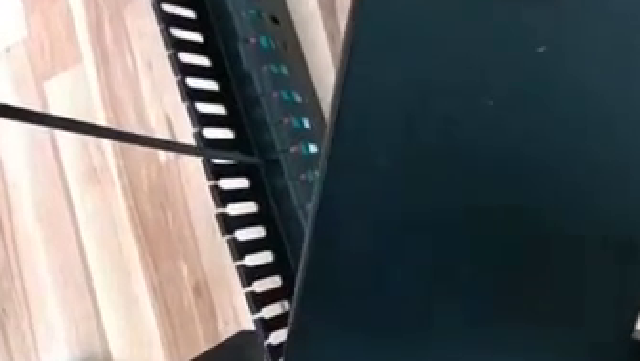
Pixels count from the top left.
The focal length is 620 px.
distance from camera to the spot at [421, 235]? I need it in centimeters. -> 8.6 centimeters
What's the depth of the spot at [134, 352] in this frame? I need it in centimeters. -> 42.0 centimeters
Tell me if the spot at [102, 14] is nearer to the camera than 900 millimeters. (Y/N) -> Y
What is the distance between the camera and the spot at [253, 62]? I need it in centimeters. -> 30.5 centimeters
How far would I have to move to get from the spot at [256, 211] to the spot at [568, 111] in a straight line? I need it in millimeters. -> 271 millimeters
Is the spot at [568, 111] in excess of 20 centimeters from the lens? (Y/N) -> N
